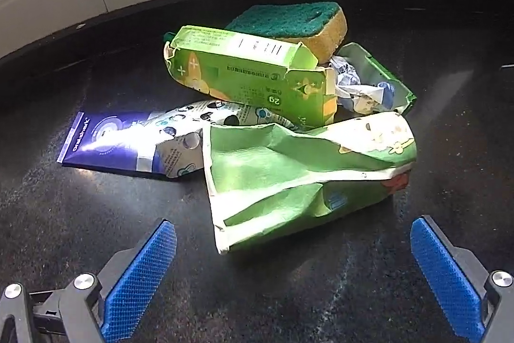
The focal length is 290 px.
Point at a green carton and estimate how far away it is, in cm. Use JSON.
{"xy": [279, 76], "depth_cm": 17.5}
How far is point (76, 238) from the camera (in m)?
0.162
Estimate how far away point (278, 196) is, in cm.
14.9
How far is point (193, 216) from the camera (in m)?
0.182
